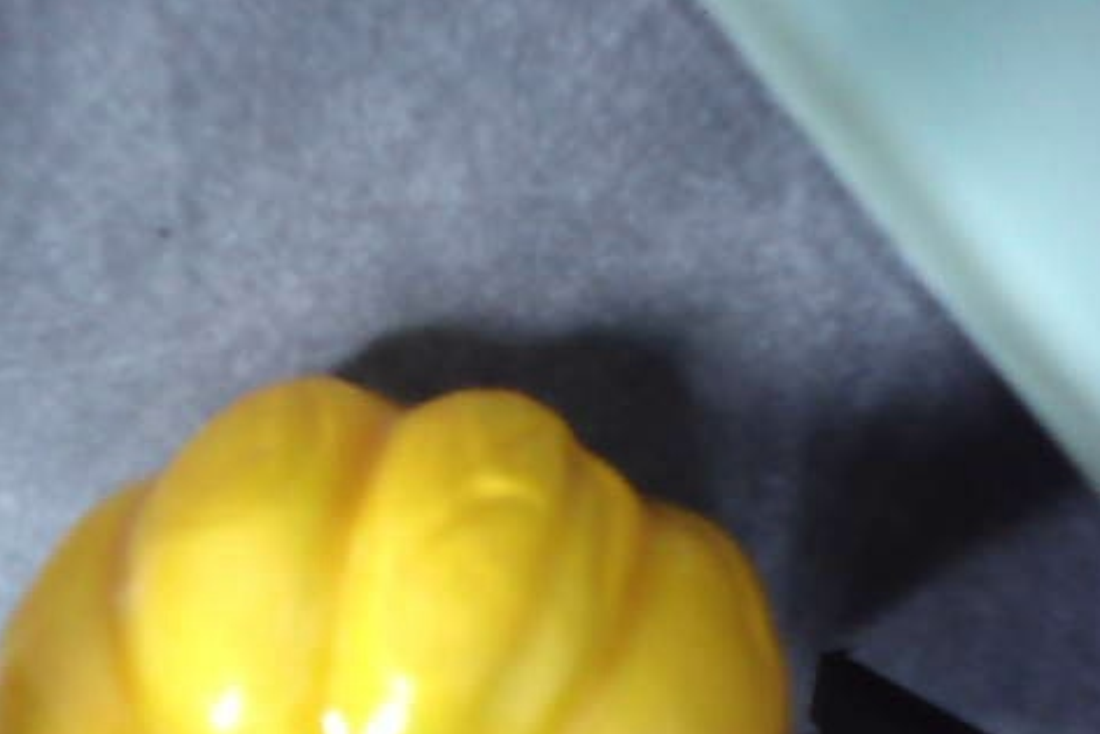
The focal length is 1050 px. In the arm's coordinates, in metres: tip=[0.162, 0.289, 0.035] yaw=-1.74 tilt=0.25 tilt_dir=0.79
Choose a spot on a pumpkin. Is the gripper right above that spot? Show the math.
Pumpkin: at (395, 679)
Where the gripper would land: (432, 691)
Offset right in the picture ≈ 0.005 m (measured in the arm's xy plane; from this camera angle, the point appears left of the landing spot)
Offset up in the picture ≈ 0.020 m
Picture right, in the arm's axes = (cos(yaw), sin(yaw)) = (cos(-1.74), sin(-1.74)) = (-0.168, -0.986)
Picture up, in the arm's axes = (-sin(yaw), cos(yaw)) = (0.986, -0.168)
Move = offset right * picture right + offset up * picture up = 0.005 * (-0.168, -0.986) + 0.020 * (0.986, -0.168) = (0.019, -0.008) m
New position = tip + move = (0.162, 0.289) + (0.019, -0.008) = (0.181, 0.281) m
Length of the move = sqrt(0.019^2 + (-0.008)^2) = 0.021 m
Lined up (within 0.02 m)? 0.021 >= 0.02, so no
